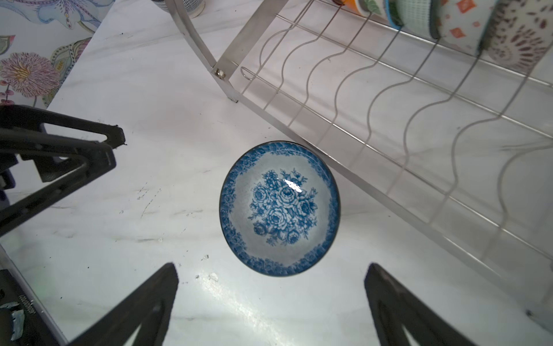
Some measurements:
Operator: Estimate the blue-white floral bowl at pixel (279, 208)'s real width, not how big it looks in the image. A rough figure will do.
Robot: 12 centimeters.
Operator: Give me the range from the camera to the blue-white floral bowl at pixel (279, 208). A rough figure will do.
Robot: 23 centimeters.
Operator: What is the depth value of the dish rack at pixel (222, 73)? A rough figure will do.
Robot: 24 centimeters.
